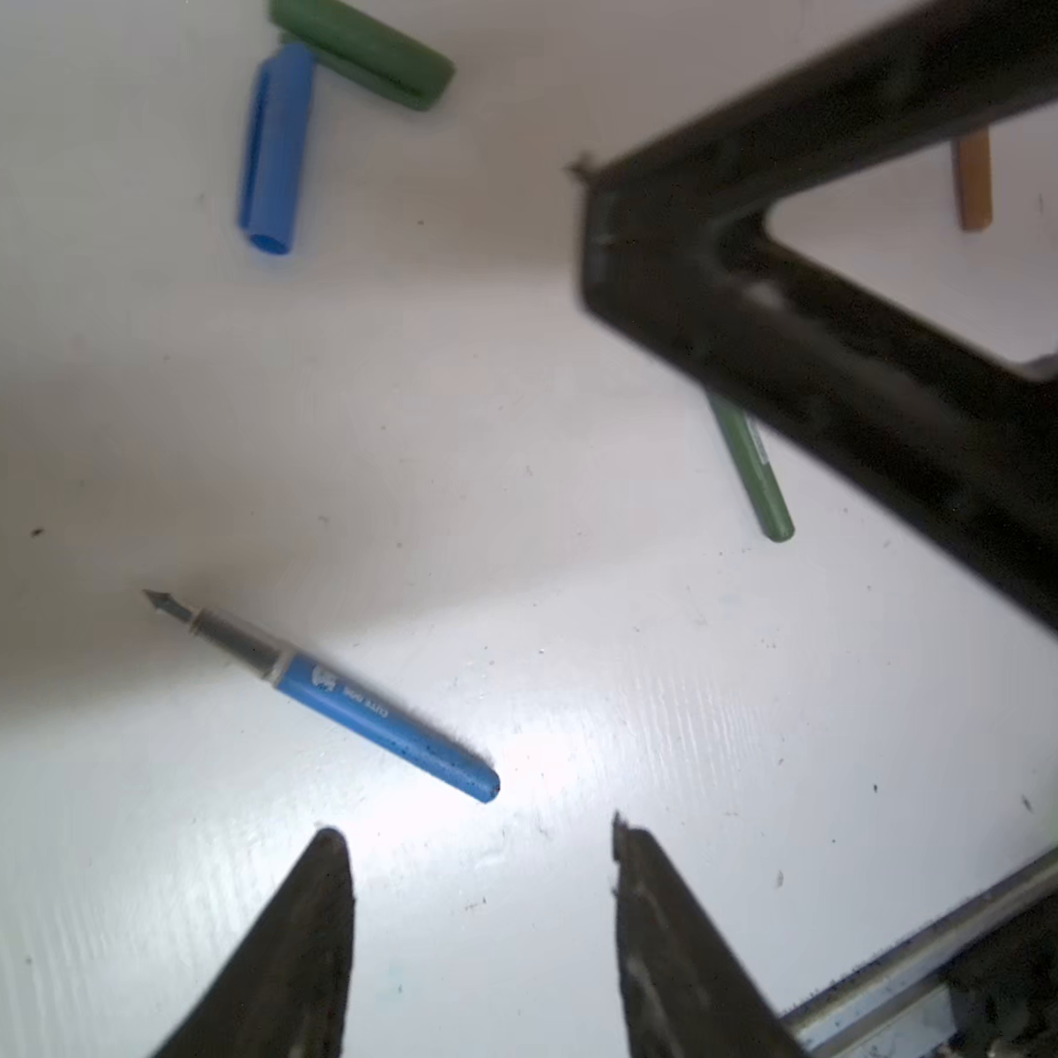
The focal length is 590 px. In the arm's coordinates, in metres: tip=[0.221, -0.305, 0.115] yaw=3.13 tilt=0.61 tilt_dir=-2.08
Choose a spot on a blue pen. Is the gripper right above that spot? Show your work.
Blue pen: at (324, 692)
Where the gripper would land: (383, 720)
Error right in the picture ≈ -0.018 m
Error up in the picture ≈ 0.009 m
Picture right, in the arm's axes = (cos(yaw), sin(yaw)) = (cos(3.13), sin(3.13)) = (-1.000, 0.012)
Picture up, in the arm's axes = (-sin(yaw), cos(yaw)) = (-0.012, -1.000)
Move = error right × picture right + error up × picture up = -0.018 × (-1.000, 0.012) + 0.009 × (-0.012, -1.000) = (0.018, -0.009) m
Goal = tip + move = (0.221, -0.305) + (0.018, -0.009) = (0.239, -0.314) m
Length of the move = √(0.018² + (-0.009)²) = 0.02012 m
Lined up (within 0.02 m)? 0.02012 ≥ 0.02, so no
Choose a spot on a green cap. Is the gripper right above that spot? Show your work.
Green cap: at (365, 50)
Where the gripper would land: (383, 720)
Error right in the picture ≈ -0.009 m
Error up in the picture ≈ 0.197 m
Picture right, in the arm's axes = (cos(yaw), sin(yaw)) = (cos(3.13), sin(3.13)) = (-1.000, 0.012)
Picture up, in the arm's axes = (-sin(yaw), cos(yaw)) = (-0.012, -1.000)
Move = error right × picture right + error up × picture up = -0.009 × (-1.000, 0.012) + 0.197 × (-0.012, -1.000) = (0.007, -0.197) m
Goal = tip + move = (0.221, -0.305) + (0.007, -0.197) = (0.228, -0.502) m
Length of the move = √(0.007² + (-0.197)²) = 0.197 m
Lined up (within 0.02 m)? 0.197 ≥ 0.02, so no
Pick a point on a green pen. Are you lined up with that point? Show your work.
Green pen: at (753, 477)
Where the gripper would land: (383, 720)
Error right in the picture ≈ 0.141 m
Error up in the picture ≈ 0.078 m
Picture right, in the arm's axes = (cos(yaw), sin(yaw)) = (cos(3.13), sin(3.13)) = (-1.000, 0.012)
Picture up, in the arm's axes = (-sin(yaw), cos(yaw)) = (-0.012, -1.000)
Move = error right × picture right + error up × picture up = 0.141 × (-1.000, 0.012) + 0.078 × (-0.012, -1.000) = (-0.142, -0.076) m
Goal = tip + move = (0.221, -0.305) + (-0.142, -0.076) = (0.079, -0.381) m
Length of the move = √((-0.142)² + (-0.076)²) = 0.161 m
Lined up (within 0.02 m)? 0.161 ≥ 0.02, so no
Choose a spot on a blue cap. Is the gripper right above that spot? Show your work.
Blue cap: at (275, 146)
Where the gripper would land: (383, 720)
Error right in the picture ≈ -0.035 m
Error up in the picture ≈ 0.163 m
Picture right, in the arm's axes = (cos(yaw), sin(yaw)) = (cos(3.13), sin(3.13)) = (-1.000, 0.012)
Picture up, in the arm's axes = (-sin(yaw), cos(yaw)) = (-0.012, -1.000)
Move = error right × picture right + error up × picture up = -0.035 × (-1.000, 0.012) + 0.163 × (-0.012, -1.000) = (0.033, -0.163) m
Goal = tip + move = (0.221, -0.305) + (0.033, -0.163) = (0.254, -0.468) m
Length of the move = √(0.033² + (-0.163)²) = 0.166 m
Lined up (within 0.02 m)? 0.166 ≥ 0.02, so no
